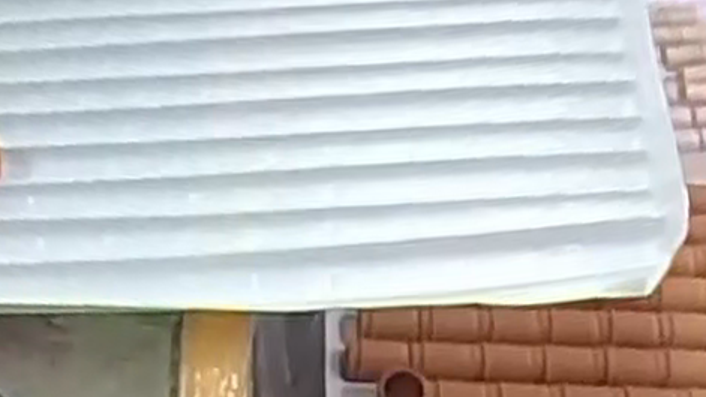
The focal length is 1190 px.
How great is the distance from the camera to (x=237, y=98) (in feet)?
2.054

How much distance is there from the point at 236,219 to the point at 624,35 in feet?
0.749

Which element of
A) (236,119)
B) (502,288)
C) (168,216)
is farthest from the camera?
(236,119)

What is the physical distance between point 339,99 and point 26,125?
16.5 cm

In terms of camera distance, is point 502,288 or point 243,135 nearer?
point 502,288

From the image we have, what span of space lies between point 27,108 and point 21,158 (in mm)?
41

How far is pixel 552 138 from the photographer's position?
57.2 cm

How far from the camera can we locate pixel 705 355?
684 millimetres

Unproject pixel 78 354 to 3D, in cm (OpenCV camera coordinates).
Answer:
(-12.2, 6.9, 52.1)

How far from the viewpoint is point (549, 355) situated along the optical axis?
0.676m

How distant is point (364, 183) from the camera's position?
1.837ft

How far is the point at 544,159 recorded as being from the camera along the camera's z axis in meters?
0.561

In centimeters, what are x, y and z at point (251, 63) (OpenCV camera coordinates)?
(-5.6, -7.3, 65.0)

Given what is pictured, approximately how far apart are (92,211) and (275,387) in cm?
19.2

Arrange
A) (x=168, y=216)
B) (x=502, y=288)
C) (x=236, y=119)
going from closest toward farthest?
(x=502, y=288) → (x=168, y=216) → (x=236, y=119)

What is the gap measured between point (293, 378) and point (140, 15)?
231 mm

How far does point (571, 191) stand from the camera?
53.7 centimetres

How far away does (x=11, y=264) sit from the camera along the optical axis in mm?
538

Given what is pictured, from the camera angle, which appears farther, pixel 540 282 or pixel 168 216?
pixel 168 216

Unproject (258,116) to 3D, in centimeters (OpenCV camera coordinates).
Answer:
(-4.8, -4.2, 61.1)

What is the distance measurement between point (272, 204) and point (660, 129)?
18.2cm

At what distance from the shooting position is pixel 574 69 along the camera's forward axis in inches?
24.27
